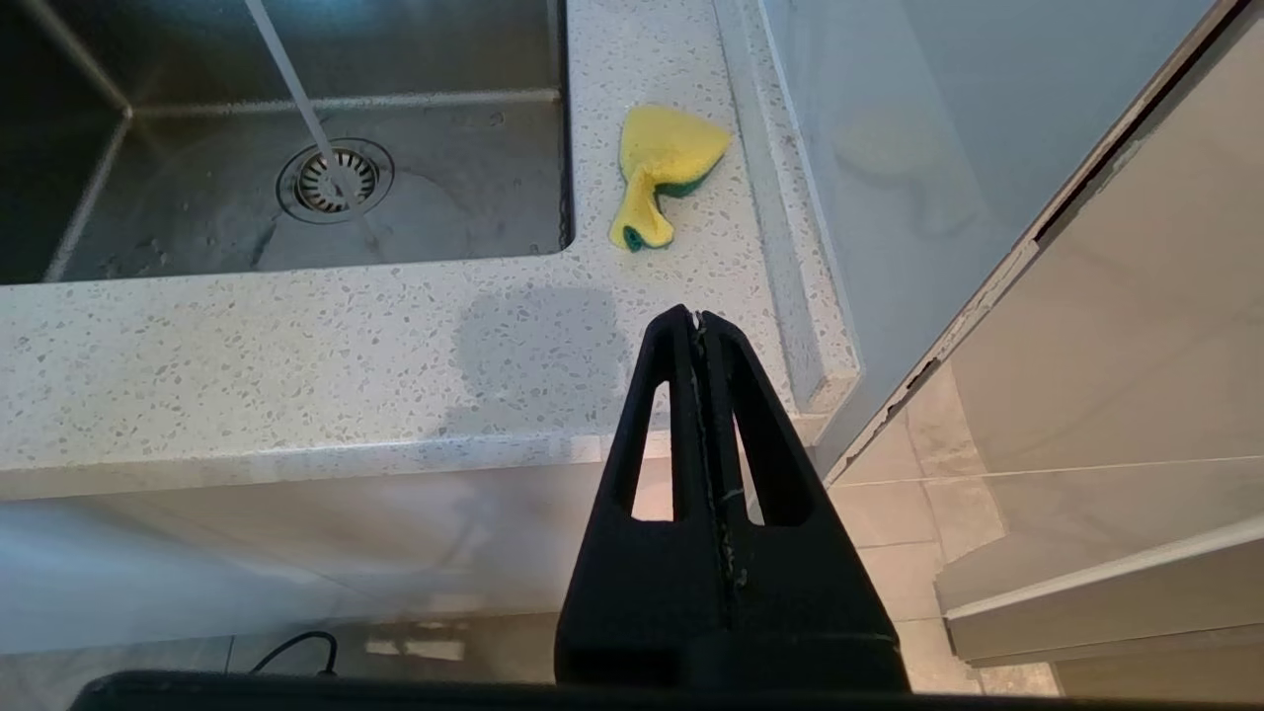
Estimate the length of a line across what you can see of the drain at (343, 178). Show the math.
True size: about 11.4 cm
Endpoints: (277, 197), (393, 165)
Size in pixels = sqrt((393 - 277)^2 + (197 - 165)^2) = 120 px
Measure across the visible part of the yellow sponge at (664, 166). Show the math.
True size: about 7.7 cm
Endpoints: (637, 250), (683, 112)
Size in pixels = sqrt((683 - 637)^2 + (250 - 112)^2) = 145 px
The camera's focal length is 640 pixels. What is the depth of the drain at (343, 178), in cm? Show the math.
Distance from the camera = focal length * true size / size in pixels = 640 * 11.4 / 120 = 60.8 cm
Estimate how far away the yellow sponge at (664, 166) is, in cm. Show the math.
Distance from the camera = focal length * true size / size in pixels = 640 * 7.7 / 145 = 34.0 cm
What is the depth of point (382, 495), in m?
0.353
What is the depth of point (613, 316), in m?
0.319
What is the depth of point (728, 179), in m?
0.362
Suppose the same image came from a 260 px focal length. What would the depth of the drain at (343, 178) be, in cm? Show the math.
Distance from the camera = focal length * true size / size in pixels = 260 * 11.4 / 120 = 24.7 cm
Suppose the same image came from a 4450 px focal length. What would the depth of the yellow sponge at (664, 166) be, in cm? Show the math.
Distance from the camera = focal length * true size / size in pixels = 4450 * 7.7 / 145 = 236.3 cm
